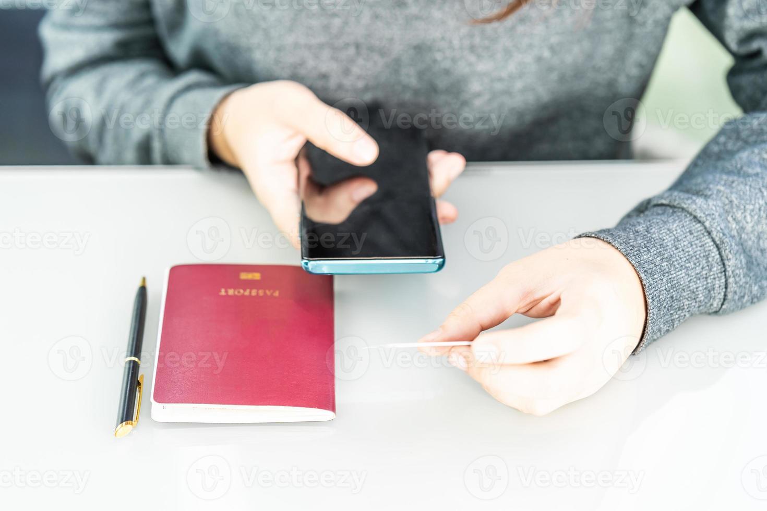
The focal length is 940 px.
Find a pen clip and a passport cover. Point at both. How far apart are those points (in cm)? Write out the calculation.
Pen clip: at (136, 413), depth ~ 46.3 cm
Passport cover: at (244, 345), depth ~ 48.3 cm
Gap across the image ~ 5.9 cm
Depth gap = 48.3 - 46.3 = 2.0 cm
Total distance = sqrt(gap across the image**2 + depth gap**2) = sqrt(5.9**2 + 2.0**2) = 6.2 cm
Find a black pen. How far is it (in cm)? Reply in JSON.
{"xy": [133, 369], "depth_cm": 47.1}
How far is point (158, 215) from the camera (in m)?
0.572
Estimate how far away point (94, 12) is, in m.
0.652
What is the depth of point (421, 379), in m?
0.488
